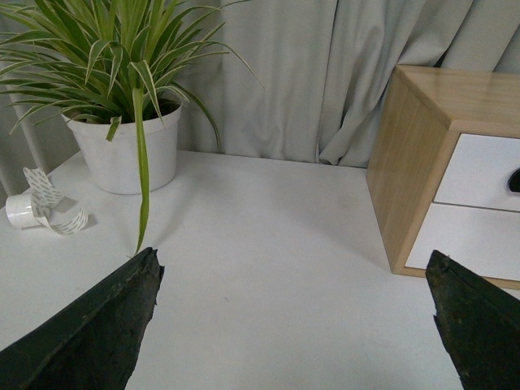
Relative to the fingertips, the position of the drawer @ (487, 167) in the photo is higher.
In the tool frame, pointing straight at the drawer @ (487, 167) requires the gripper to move down.
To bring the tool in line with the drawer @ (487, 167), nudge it right.
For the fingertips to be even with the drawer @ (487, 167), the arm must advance 0.209 m.
